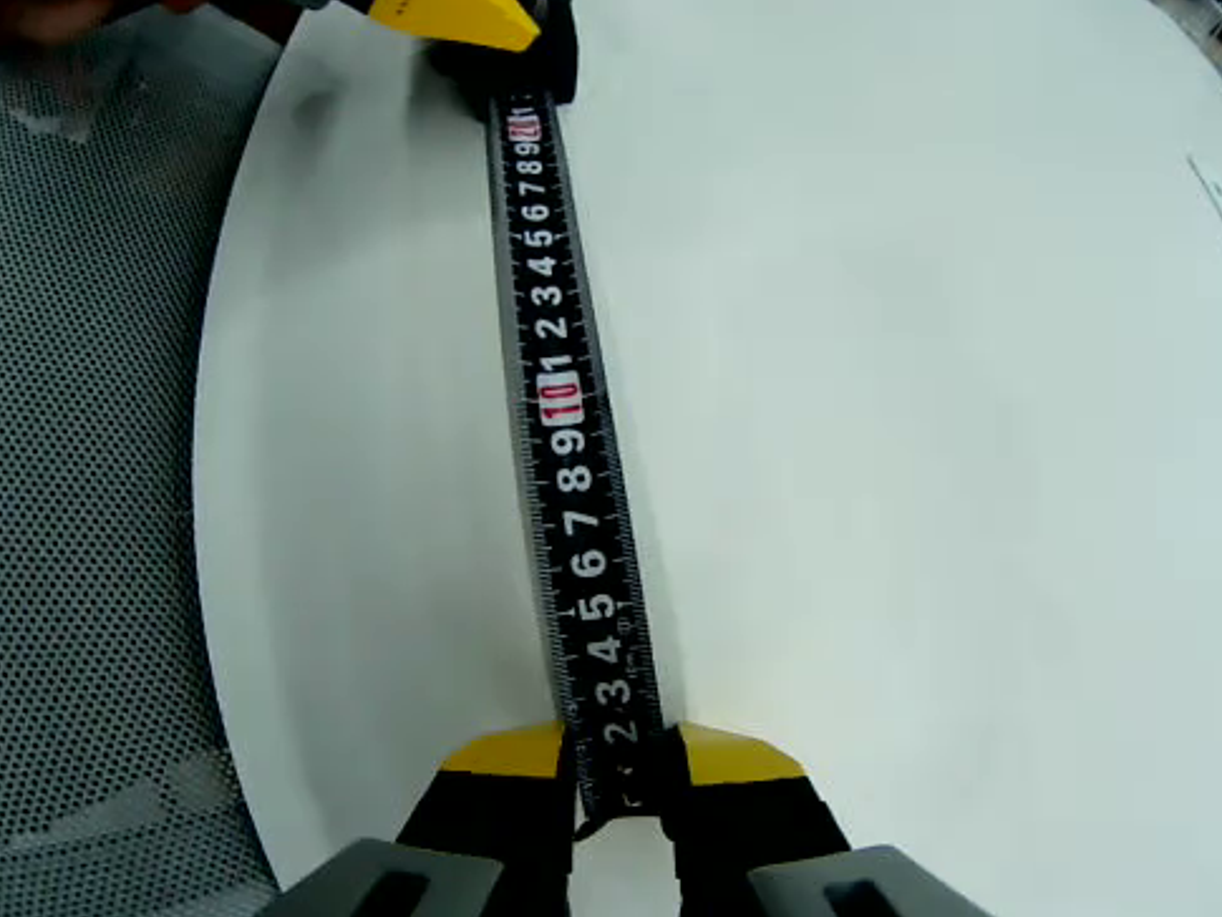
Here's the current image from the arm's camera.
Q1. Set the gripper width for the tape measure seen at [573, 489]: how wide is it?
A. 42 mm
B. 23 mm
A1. B. 23 mm

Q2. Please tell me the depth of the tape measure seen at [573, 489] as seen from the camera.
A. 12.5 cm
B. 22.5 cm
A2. A. 12.5 cm

